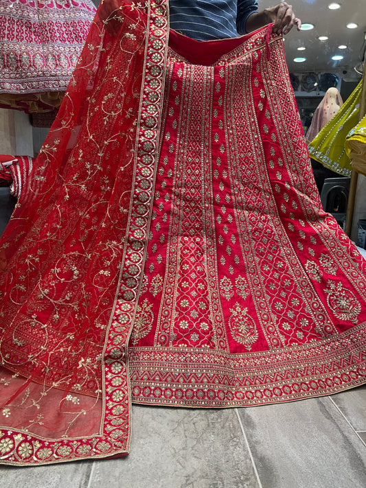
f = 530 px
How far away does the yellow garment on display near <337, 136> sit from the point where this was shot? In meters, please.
4.546 meters

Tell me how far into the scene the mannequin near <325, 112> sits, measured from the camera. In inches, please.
168.7 inches

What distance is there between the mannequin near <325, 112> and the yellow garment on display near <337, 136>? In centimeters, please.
34.4 centimeters

